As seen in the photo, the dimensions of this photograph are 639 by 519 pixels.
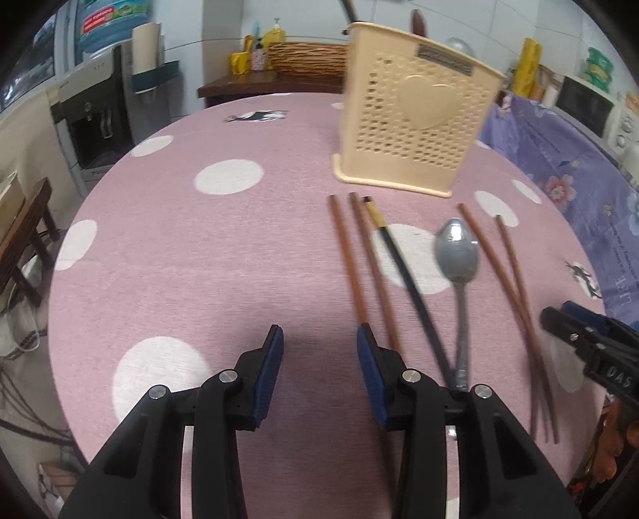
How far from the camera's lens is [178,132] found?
302 millimetres

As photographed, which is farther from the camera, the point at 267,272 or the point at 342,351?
the point at 267,272

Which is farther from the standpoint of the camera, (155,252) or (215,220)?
(215,220)

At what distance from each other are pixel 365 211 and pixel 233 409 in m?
0.180

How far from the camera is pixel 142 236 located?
164 mm

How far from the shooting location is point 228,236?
171 millimetres

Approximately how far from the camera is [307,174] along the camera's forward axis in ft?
0.764

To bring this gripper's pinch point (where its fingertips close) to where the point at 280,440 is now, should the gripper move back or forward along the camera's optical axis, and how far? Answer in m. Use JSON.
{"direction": "back", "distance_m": 0.035}

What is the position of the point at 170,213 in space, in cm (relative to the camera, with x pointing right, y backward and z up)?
(-13.1, -18.3, 4.8)

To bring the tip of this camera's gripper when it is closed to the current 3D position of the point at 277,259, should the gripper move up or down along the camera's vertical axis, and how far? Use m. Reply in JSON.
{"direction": "up", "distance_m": 0.041}

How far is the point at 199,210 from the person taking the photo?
18.7 centimetres

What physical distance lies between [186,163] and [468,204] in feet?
1.090

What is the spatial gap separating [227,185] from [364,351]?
0.627ft

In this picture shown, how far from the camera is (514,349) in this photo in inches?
5.19

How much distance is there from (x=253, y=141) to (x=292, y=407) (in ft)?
0.978

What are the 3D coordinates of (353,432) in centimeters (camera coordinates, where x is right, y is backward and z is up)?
(1.6, -10.1, -8.1)

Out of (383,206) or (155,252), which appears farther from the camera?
(383,206)

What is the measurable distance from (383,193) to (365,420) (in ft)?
0.642

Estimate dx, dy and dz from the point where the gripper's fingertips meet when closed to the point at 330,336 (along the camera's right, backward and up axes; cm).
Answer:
(0.6, -0.2, -0.4)

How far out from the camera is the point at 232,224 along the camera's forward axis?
179 millimetres

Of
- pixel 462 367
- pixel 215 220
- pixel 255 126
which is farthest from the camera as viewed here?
pixel 255 126

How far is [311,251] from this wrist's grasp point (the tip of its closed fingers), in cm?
6.1

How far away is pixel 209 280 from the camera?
0.481 feet

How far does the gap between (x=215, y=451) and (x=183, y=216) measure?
187 mm

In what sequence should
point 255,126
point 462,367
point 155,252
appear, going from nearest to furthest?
point 462,367
point 155,252
point 255,126

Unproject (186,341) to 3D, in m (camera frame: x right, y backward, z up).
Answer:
(-0.076, -0.120, -0.042)

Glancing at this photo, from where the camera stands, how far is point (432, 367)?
124 mm
